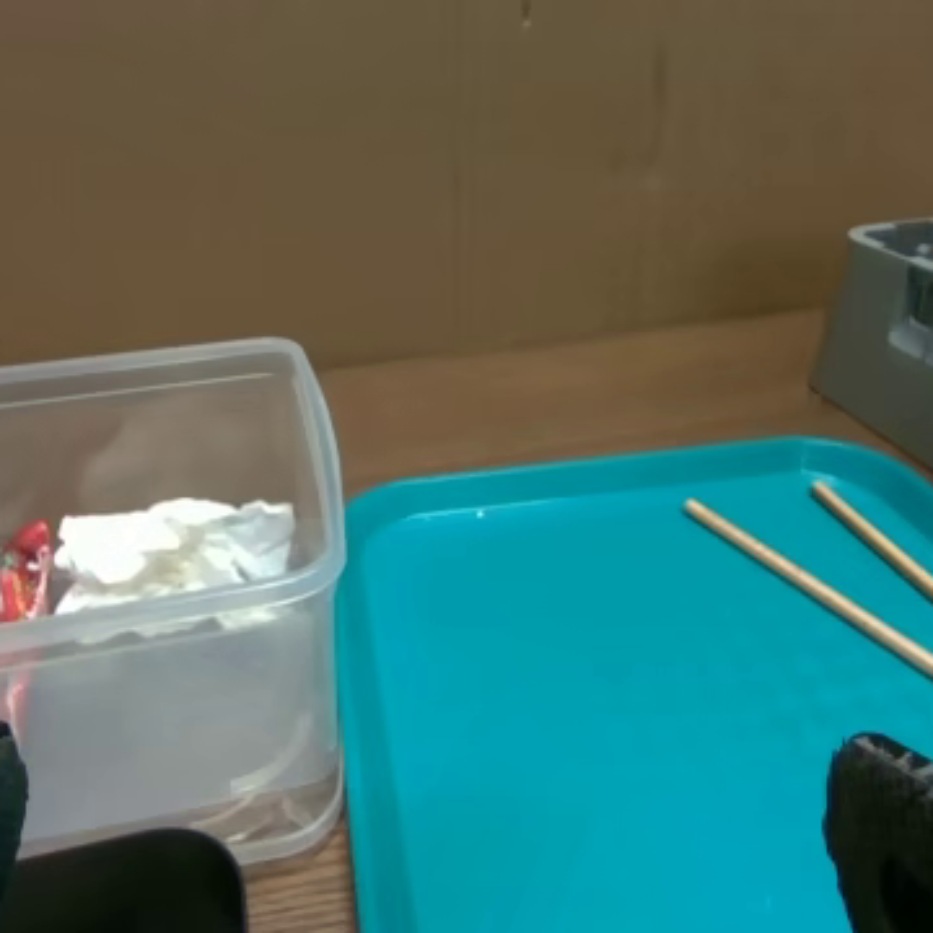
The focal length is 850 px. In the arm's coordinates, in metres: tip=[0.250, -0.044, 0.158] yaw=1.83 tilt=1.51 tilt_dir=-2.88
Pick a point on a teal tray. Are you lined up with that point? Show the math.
Teal tray: at (610, 695)
Going straight down, the gripper lands: below the picture
Gap right in the picture ≈ 0.067 m
Gap up in the picture ≈ 0.177 m
Picture right, in the arm's axes = (cos(yaw), sin(yaw)) = (cos(1.83), sin(1.83)) = (-0.256, 0.967)
Picture up, in the arm's axes = (-sin(yaw), cos(yaw)) = (-0.967, -0.256)
Move = gap right × picture right + gap up × picture up = 0.067 × (-0.256, 0.967) + 0.177 × (-0.967, -0.256) = (-0.188, 0.019) m
Goal = tip + move = (0.250, -0.044) + (-0.188, 0.019) = (0.062, -0.025) m
Distance to move = √((-0.188)² + 0.019²) = 0.189 m
Lined up (within 0.02 m)? 0.189 ≥ 0.02, so no
